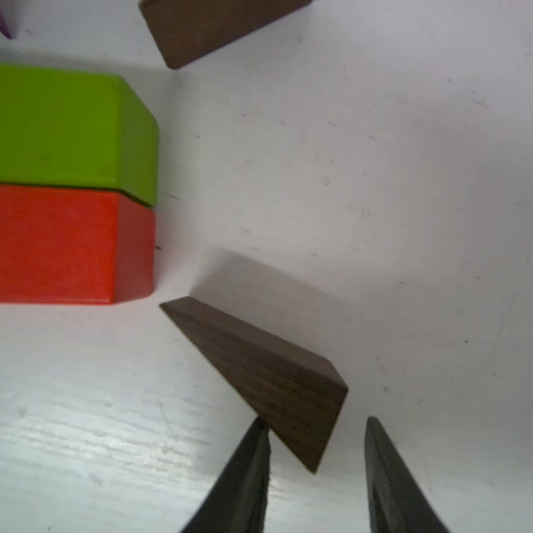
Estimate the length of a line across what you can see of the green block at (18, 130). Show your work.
True span ≈ 3.0 cm
Edges: (13, 183), (25, 66)
Apparent span = √((25 - 13)² + (183 - 66)²) = 118 px
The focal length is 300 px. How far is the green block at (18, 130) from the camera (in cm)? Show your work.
Distance from the camera = focal length · true span / apparent span = 300 · 3.0 / 118 = 7.6 cm
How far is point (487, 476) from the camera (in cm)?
12.9
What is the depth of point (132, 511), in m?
0.107
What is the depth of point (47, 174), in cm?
7.9
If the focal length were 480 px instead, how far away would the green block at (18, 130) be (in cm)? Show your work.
Distance from the camera = focal length · true span / apparent span = 480 · 3.0 / 118 = 12.2 cm
